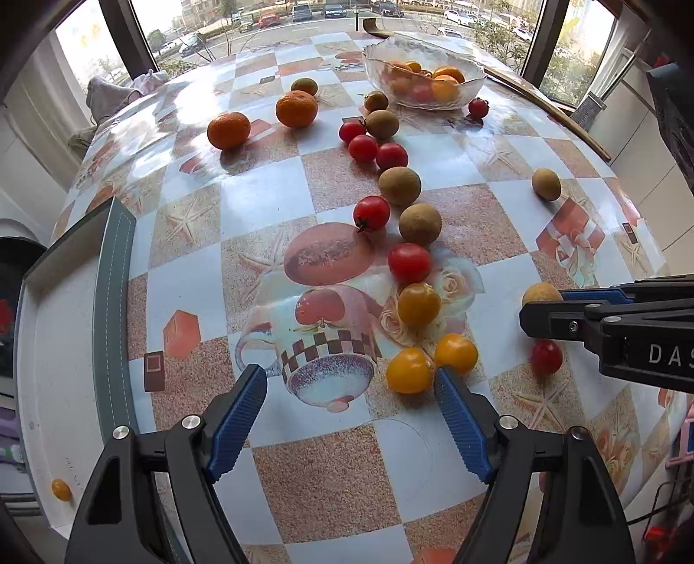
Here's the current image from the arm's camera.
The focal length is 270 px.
Prompt: Tell me how wide the yellow tomato at [408, 372] is.
Response: roughly 0.021 m

Prompt: If you measured straight from the tan fruit at [420, 222] to the yellow tomato at [408, 372] with a ruler, what would you get?
Response: Close to 0.078 m.

Prompt: Guess how far the yellow tomato at [408, 372] is from the lens.
Response: About 0.116 m.

